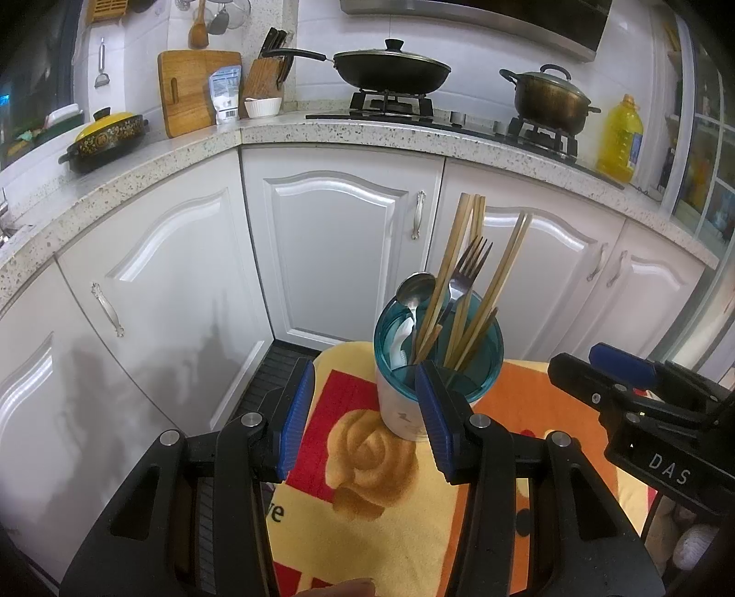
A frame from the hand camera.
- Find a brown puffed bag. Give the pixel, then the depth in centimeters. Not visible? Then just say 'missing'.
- missing
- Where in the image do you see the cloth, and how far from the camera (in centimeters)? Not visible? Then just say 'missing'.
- <367, 505>, 23.1 centimetres
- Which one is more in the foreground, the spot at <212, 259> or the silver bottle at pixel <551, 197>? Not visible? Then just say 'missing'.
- missing
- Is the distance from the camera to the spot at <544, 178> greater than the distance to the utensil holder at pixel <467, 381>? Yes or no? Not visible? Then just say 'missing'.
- Yes.
